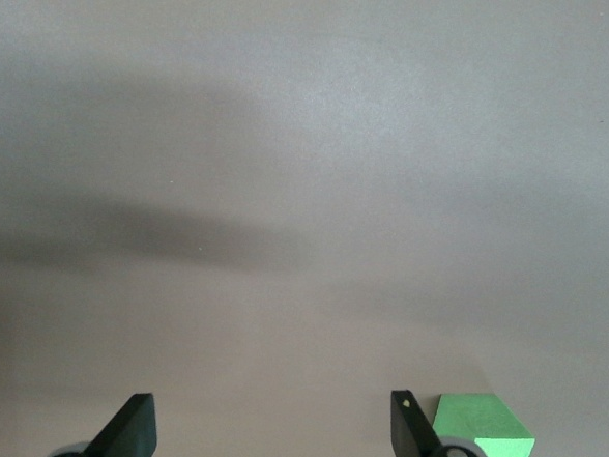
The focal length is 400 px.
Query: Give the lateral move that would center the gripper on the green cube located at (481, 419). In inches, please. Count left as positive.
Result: -7.1
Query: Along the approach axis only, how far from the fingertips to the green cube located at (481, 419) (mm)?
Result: 189
